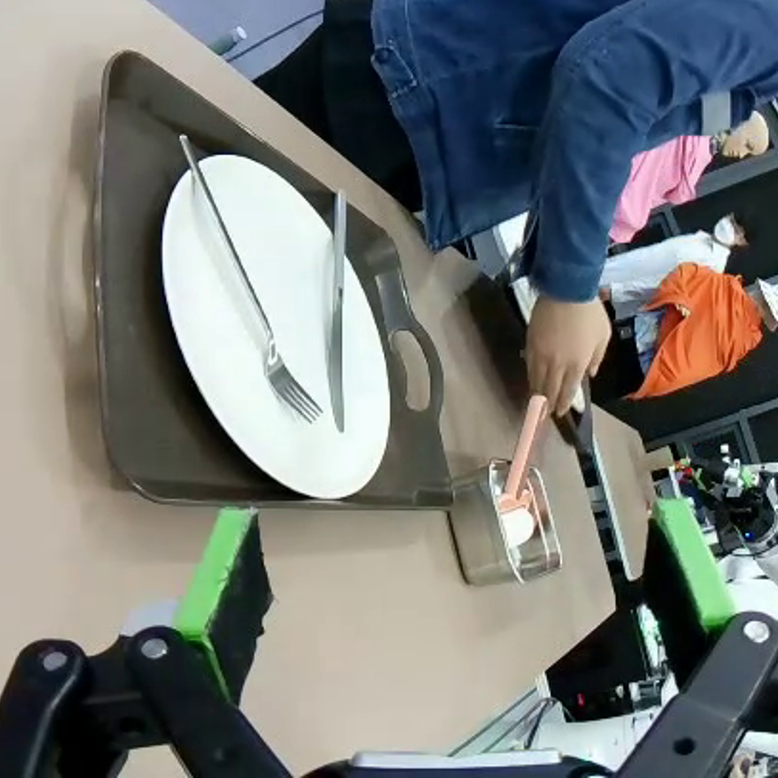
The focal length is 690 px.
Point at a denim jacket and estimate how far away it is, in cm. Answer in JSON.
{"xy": [534, 65], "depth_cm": 74.1}
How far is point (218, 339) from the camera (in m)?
0.41
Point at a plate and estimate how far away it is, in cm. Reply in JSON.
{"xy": [283, 241], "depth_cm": 51.6}
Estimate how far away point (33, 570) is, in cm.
24.9
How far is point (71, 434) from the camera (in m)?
0.30
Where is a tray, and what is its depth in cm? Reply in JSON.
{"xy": [169, 448], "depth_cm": 35.0}
